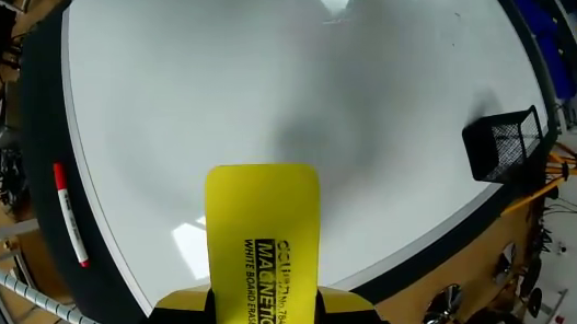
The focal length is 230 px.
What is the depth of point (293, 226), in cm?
9.1
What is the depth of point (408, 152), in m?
0.210
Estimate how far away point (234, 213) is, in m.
0.091
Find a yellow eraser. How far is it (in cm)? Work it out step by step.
Pixel: (262, 239)
Edges: (209, 269), (318, 269)
Size in pixels = 318 - 209 = 109 px
Physical size ~ 4.5 cm
Distance = focal length * physical size / size in pixels = 230 * 4.5 / 109 = 9.5 cm
